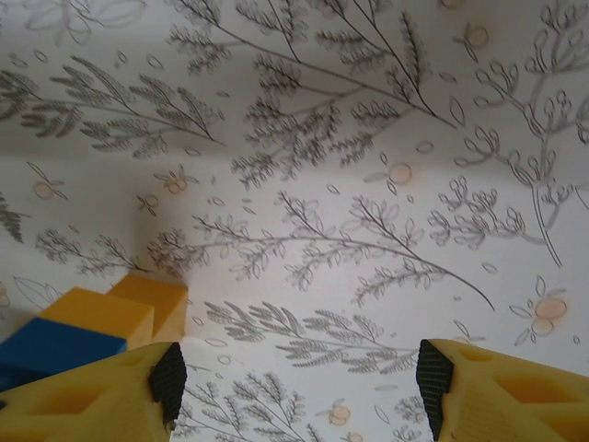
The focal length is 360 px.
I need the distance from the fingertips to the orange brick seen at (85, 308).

about 89 mm

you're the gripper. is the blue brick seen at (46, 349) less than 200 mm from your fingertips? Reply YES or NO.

YES

